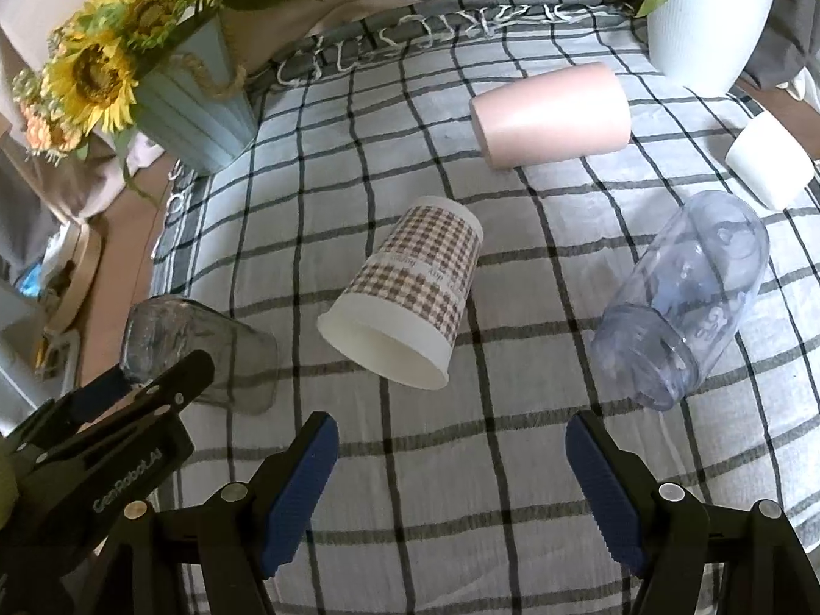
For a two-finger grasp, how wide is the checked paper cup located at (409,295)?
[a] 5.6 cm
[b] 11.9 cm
a

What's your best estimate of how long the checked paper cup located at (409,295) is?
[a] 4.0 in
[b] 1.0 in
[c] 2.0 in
a

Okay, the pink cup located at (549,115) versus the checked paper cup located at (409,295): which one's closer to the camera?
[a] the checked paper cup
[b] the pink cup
a

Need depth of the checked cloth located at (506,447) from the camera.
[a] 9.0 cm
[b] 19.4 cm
b

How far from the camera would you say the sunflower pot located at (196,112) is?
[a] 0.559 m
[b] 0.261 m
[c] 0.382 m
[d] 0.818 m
b

